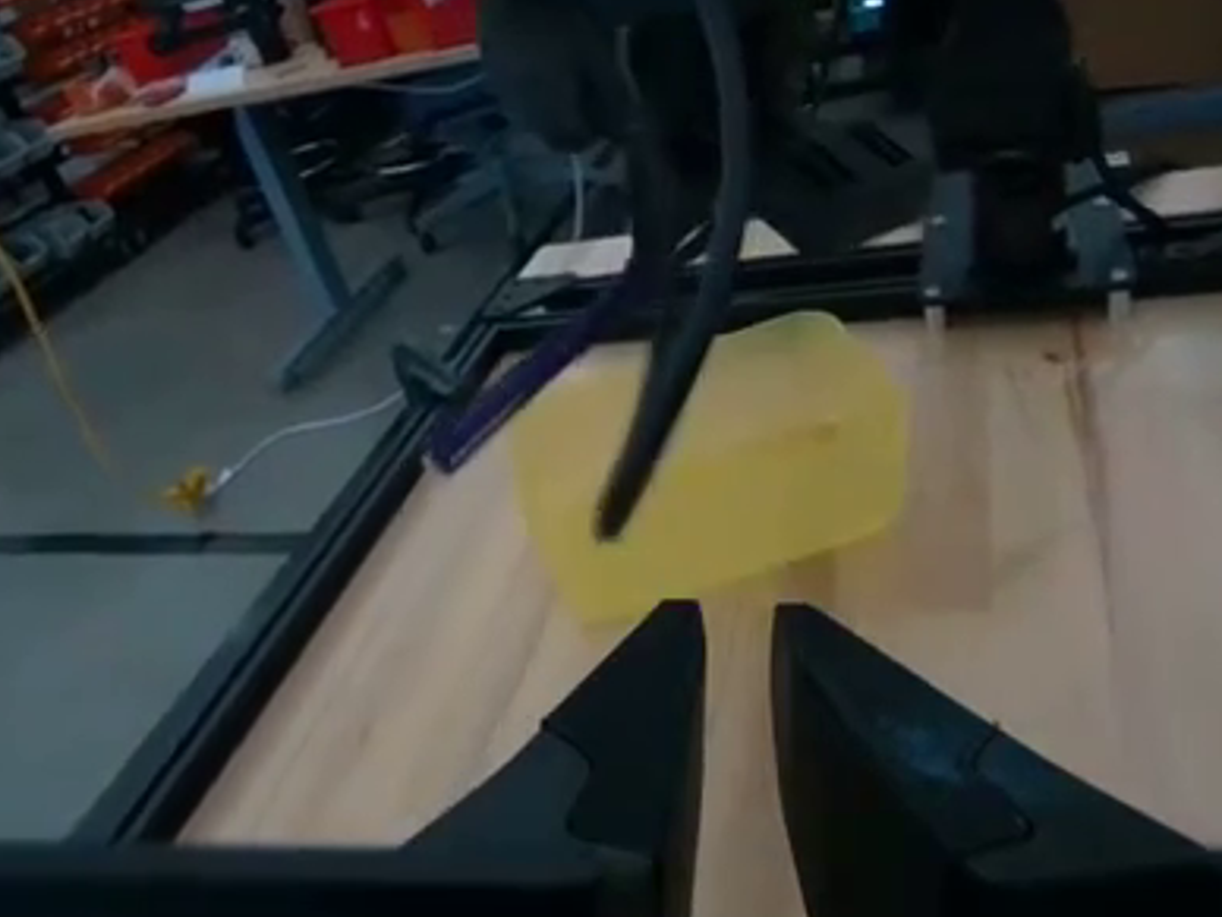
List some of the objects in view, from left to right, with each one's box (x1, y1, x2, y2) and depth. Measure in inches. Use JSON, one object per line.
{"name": "wooden workbench", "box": [50, 44, 479, 142], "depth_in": 87.5}
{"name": "yellow plastic bin", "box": [510, 312, 907, 621], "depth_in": 18.5}

